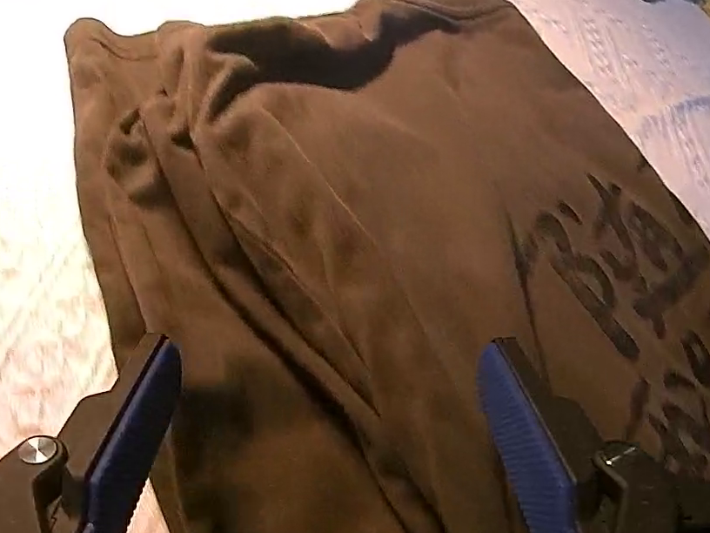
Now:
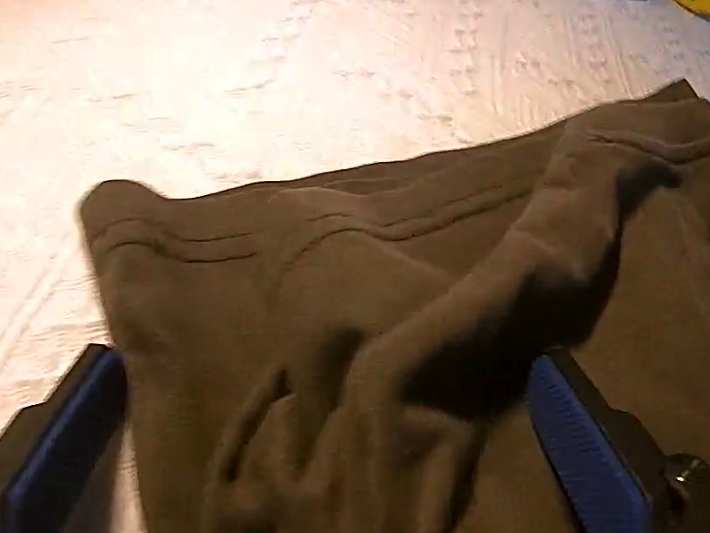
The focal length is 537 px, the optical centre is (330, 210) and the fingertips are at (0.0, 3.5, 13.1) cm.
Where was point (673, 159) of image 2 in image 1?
[453, 16]
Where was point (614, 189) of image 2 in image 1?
[380, 21]
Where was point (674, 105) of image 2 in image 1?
out of view
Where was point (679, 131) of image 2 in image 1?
out of view
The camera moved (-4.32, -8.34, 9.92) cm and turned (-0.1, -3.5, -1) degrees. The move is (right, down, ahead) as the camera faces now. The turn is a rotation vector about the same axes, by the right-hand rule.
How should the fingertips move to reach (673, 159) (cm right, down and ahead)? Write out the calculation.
Same point in image 1: (453, 16)
Lens distortion: too large to triangulate
Depth by eye ~ 16.3 cm
Right of the camera ~ 12.3 cm
Down from the camera ~ -1.8 cm
Offset = (right, down, depth) - fingertips = (12.3, -1.8, 16.3) - (0.0, 3.5, 13.1) = (12.3, -5.3, 3.2) cm
Between the fingers? no
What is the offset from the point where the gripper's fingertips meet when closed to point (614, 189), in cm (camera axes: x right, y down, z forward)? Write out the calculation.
Same point in image 1: (380, 21)
Lens distortion: too large to triangulate
Depth by eye ~ 14.3 cm
Right of the camera ~ 8.4 cm
Down from the camera ~ -0.6 cm
Offset = (right, down, depth) - fingertips = (8.4, -0.6, 14.3) - (0.0, 3.5, 13.1) = (8.4, -4.1, 1.2) cm
Between the fingers? no
